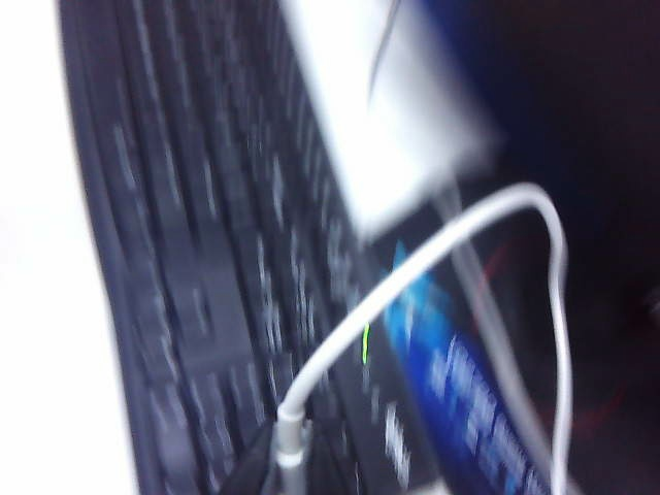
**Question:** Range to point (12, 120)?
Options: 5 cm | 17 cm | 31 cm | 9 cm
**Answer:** 31 cm

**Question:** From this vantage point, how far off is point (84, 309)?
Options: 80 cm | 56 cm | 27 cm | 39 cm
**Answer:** 27 cm

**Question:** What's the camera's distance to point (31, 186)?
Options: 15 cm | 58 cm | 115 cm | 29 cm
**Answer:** 29 cm

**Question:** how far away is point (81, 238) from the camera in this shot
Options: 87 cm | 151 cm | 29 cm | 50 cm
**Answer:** 29 cm

